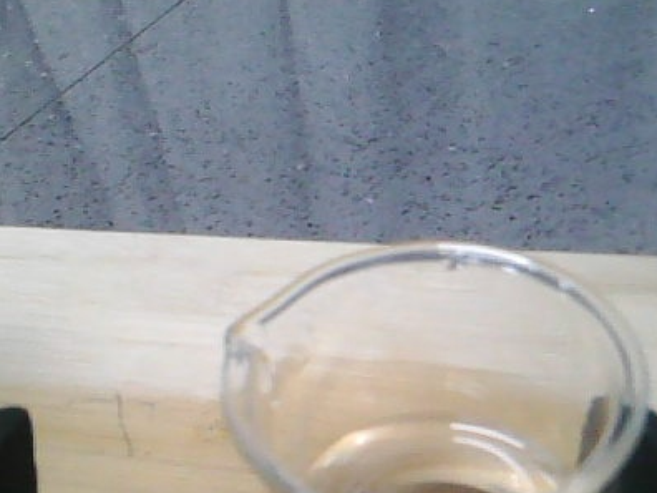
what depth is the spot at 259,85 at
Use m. It's roughly 0.381 m from the lens.
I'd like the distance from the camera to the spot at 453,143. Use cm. 31.1 cm or so.
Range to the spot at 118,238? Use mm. Around 243 mm.
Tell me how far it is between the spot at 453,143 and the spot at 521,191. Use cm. 4.4 cm
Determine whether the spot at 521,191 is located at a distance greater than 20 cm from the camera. Yes
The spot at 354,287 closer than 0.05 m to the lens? No
